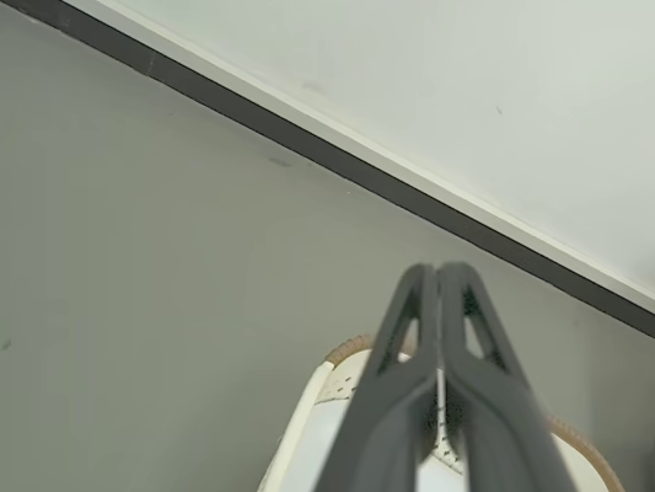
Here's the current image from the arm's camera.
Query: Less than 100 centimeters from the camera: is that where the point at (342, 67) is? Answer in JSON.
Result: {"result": true}
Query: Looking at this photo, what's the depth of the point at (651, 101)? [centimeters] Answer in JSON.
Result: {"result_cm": 64.1}
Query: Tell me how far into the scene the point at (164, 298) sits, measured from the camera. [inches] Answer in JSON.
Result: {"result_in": 24.3}
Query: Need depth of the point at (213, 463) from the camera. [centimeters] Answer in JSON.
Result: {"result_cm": 53.6}
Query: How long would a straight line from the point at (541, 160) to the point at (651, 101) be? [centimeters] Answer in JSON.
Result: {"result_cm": 15.0}
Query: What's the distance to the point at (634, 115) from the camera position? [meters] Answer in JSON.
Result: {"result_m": 0.659}
